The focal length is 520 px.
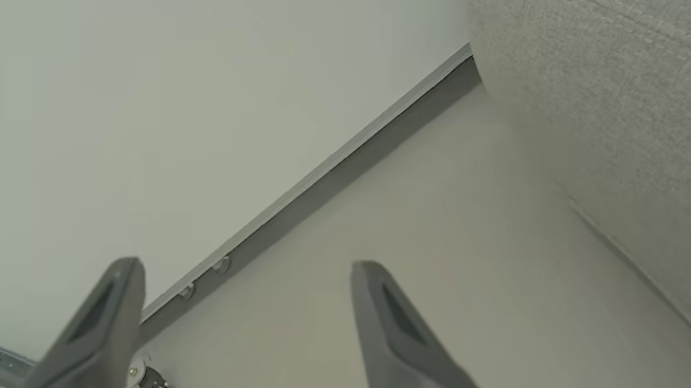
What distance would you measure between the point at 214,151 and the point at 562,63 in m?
0.50

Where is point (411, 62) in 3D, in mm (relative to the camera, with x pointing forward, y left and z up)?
(742, -83, 173)

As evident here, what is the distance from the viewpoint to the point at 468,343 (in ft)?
1.93

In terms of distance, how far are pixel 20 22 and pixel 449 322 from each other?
1.964ft

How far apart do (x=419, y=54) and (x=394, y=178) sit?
0.17 m

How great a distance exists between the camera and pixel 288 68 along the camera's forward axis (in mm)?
692

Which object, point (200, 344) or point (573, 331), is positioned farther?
point (200, 344)

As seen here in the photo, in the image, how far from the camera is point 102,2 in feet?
1.87

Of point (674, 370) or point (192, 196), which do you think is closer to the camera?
point (674, 370)

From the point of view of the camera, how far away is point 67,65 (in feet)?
1.95

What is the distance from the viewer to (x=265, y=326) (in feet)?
2.56

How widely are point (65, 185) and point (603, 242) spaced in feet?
2.16

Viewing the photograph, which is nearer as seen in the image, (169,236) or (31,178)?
(31,178)

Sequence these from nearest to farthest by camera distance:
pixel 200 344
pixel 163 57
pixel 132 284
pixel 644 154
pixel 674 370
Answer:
1. pixel 132 284
2. pixel 644 154
3. pixel 674 370
4. pixel 163 57
5. pixel 200 344

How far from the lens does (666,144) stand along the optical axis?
26.6 cm

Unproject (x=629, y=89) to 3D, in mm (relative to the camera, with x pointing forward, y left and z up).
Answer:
(281, -131, 48)

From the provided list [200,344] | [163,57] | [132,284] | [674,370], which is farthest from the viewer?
[200,344]

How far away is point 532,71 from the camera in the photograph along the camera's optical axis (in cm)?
35.3

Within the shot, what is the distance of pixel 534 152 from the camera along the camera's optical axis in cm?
47.9

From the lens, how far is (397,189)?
2.568ft

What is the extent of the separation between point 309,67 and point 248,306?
1.266 feet

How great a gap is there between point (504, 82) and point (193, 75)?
396 mm

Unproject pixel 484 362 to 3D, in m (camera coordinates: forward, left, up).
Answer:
(0.565, -0.139, -0.174)
